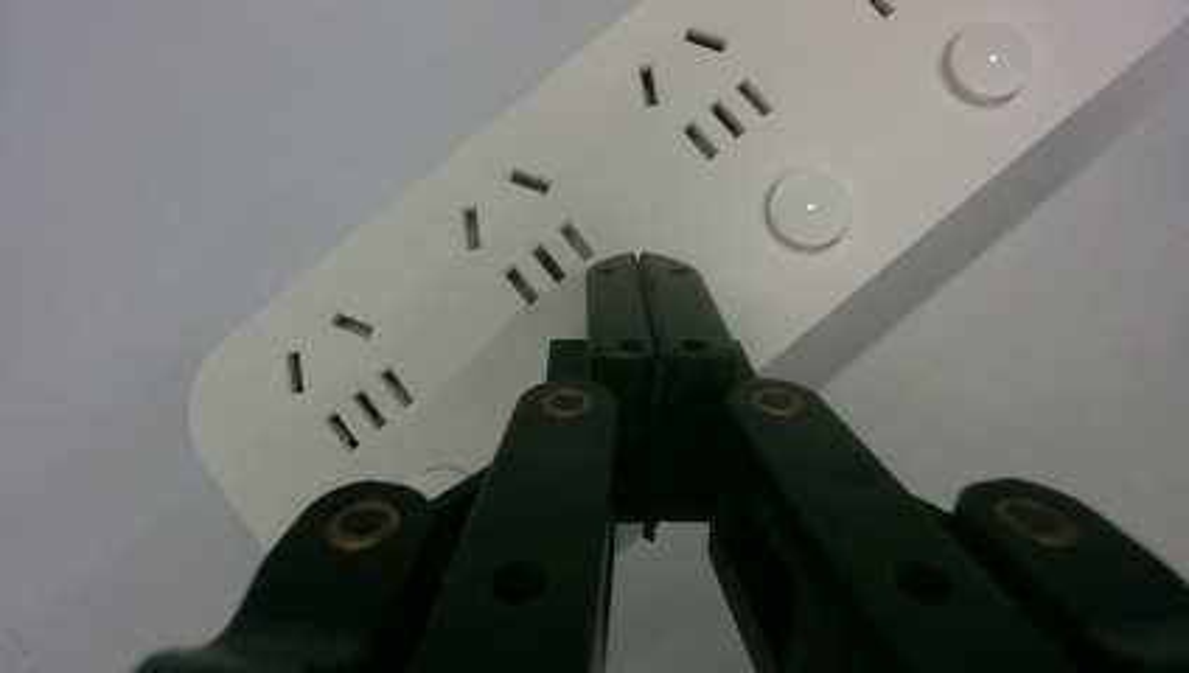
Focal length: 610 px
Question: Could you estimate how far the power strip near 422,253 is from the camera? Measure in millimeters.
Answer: about 112 mm

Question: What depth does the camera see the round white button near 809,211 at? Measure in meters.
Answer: about 0.11 m

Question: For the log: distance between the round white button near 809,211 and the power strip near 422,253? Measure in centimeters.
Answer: about 7 cm

